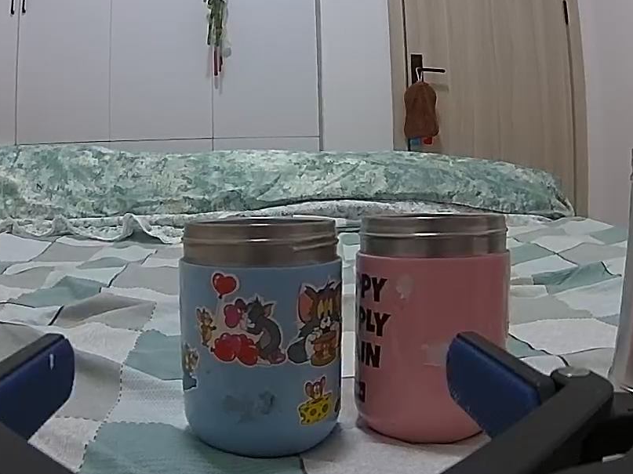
If I'm looking through this camera, how far away is the pink cup @ (430, 325) in cm? Answer in JSON.
Answer:
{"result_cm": 26.3}
What's the actual width across the blue cartoon cup @ (260, 334) in cm? Answer in JSON.
Answer:
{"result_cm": 7.7}
I'm wondering how far the rolled green quilt @ (185, 181) is from the pink cup @ (430, 325). [cm] Answer in JSON.
Answer:
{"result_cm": 101.7}
Sanity check: how long is the blue cartoon cup @ (260, 334) really in cm? Answer in JSON.
Answer:
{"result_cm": 11.5}
